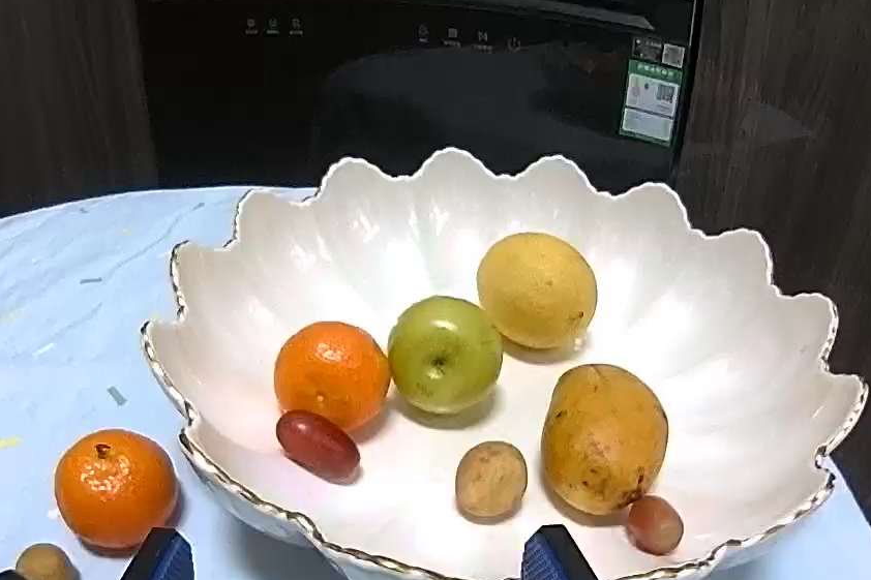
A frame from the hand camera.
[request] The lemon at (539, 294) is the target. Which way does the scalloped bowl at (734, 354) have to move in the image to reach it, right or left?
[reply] left
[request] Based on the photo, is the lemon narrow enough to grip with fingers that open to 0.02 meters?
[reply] no
